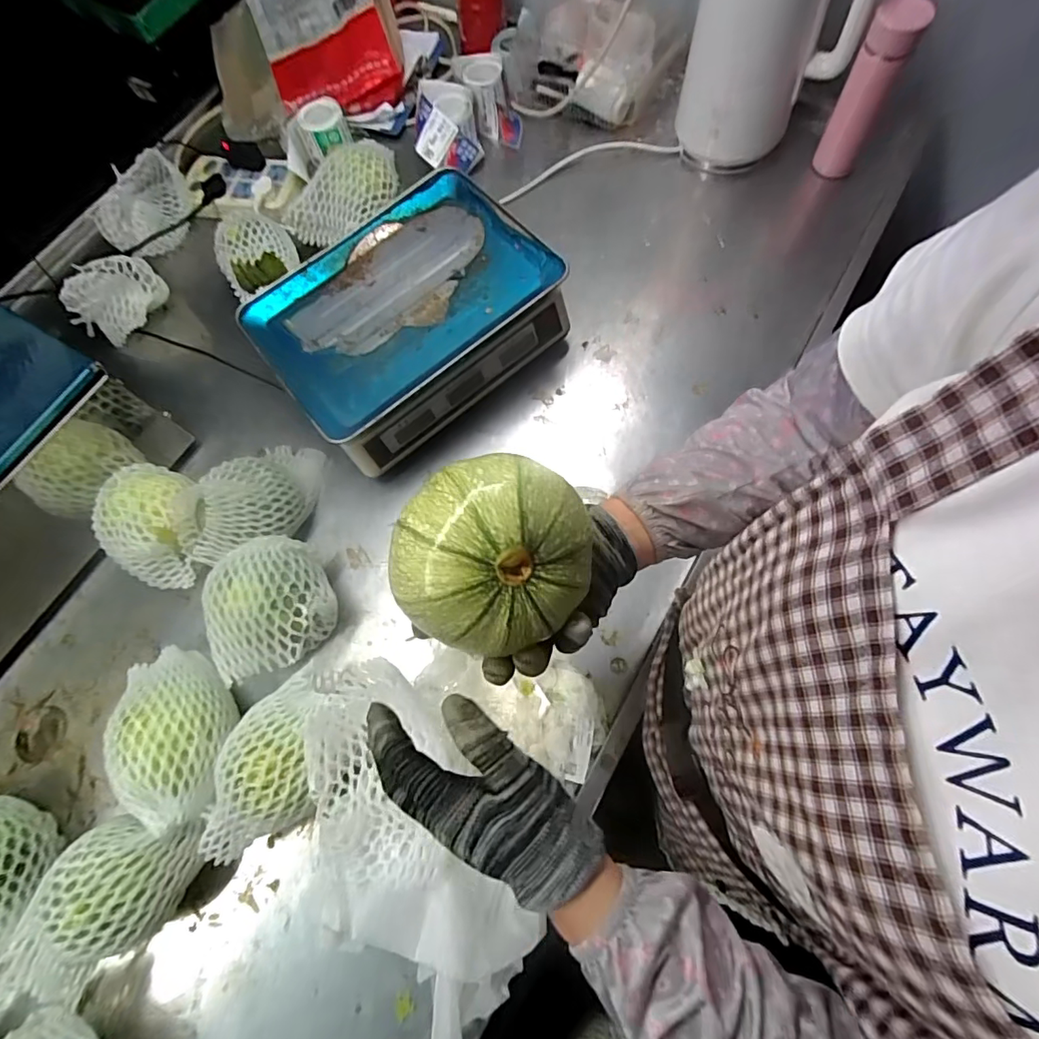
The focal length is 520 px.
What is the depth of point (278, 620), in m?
0.494
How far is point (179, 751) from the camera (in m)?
0.468
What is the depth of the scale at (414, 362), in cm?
63.5
